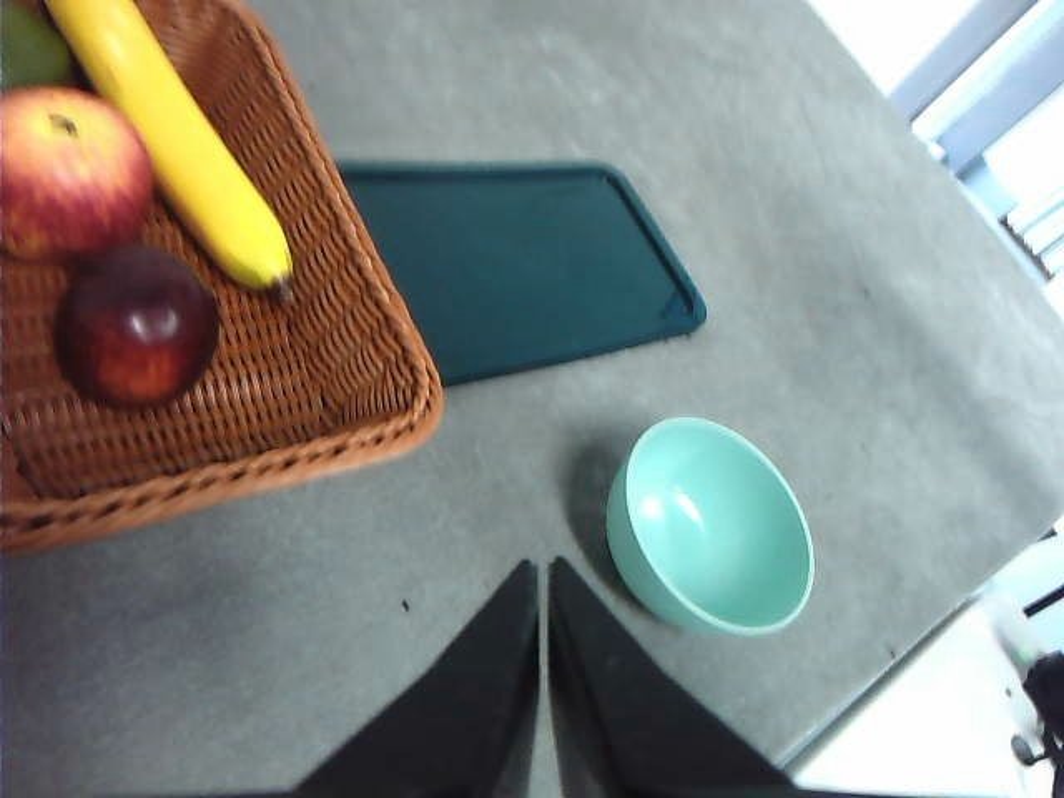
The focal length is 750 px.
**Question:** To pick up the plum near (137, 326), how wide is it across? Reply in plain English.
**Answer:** Measured across, the plum near (137, 326) comes to 2.5 in.

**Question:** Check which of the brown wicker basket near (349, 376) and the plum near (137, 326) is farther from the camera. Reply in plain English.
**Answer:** Of the brown wicker basket near (349, 376) and the plum near (137, 326), the more distant from the viewpoint is the brown wicker basket.

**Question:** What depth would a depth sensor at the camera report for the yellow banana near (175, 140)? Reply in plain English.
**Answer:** The yellow banana near (175, 140) appears at a camera distance of 14.2 in.

